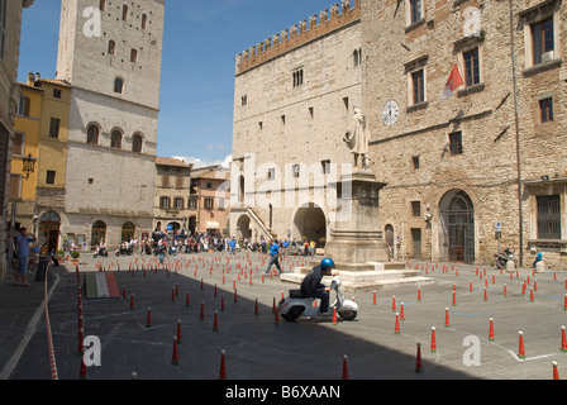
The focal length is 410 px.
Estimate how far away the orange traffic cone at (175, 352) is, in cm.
539.8
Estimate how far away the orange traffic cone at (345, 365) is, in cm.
456.2
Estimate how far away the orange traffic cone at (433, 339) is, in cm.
606.6
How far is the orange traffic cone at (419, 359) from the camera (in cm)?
512.1
